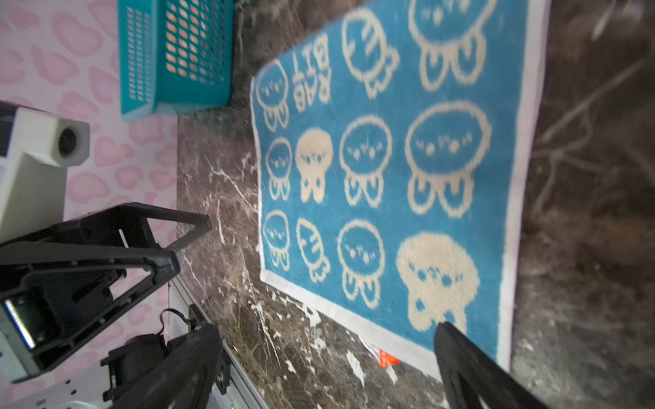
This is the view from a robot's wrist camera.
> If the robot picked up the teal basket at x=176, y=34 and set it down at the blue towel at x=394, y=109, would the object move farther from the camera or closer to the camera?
Closer.
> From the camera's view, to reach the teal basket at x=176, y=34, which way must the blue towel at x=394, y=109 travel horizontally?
Left.
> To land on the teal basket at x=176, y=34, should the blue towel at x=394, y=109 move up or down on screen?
Up.
